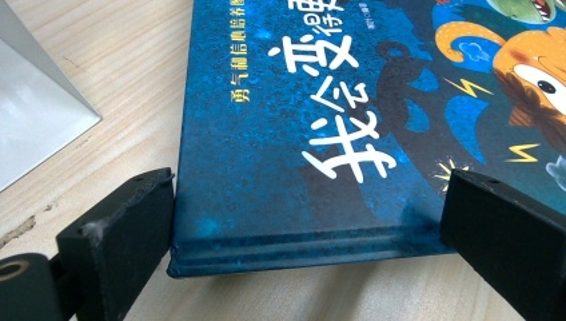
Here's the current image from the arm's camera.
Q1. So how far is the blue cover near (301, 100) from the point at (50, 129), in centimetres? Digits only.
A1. 12.9

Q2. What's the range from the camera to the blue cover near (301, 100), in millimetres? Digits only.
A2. 118

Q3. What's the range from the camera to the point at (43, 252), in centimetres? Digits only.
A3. 11.9

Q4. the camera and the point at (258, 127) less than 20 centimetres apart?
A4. yes

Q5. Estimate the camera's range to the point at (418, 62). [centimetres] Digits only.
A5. 13.9

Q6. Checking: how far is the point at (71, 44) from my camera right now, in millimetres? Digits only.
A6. 175

